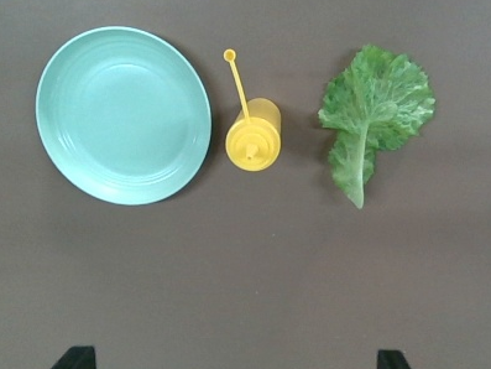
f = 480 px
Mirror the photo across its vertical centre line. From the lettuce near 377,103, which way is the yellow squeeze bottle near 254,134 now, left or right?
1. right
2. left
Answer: 1
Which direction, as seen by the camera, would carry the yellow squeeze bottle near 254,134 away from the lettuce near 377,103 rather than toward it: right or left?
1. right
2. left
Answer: 2
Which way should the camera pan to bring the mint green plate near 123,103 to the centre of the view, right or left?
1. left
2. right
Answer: 1
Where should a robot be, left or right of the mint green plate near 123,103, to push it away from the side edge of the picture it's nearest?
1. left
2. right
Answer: 1
